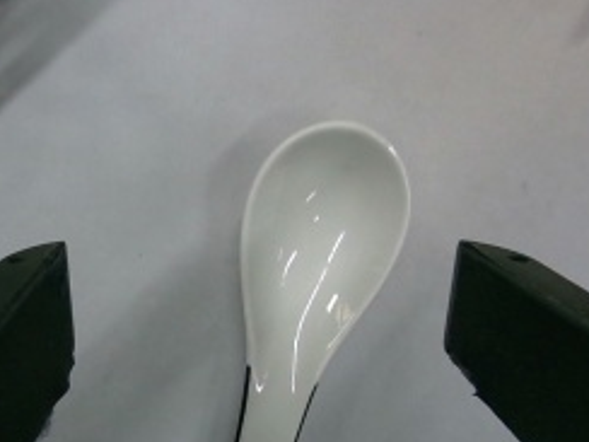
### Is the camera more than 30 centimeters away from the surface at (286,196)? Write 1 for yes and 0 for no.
0

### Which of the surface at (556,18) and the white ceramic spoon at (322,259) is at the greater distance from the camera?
That would be the surface at (556,18).

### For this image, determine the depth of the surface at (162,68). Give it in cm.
It's roughly 15.1 centimeters from the lens.

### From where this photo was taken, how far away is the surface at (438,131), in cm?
Roughly 16.7 centimeters.

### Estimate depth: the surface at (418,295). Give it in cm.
It's about 15.9 centimeters away.

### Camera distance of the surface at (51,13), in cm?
Looks like 14.6 centimeters.

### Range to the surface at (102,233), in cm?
I'd estimate 14.1 centimeters.

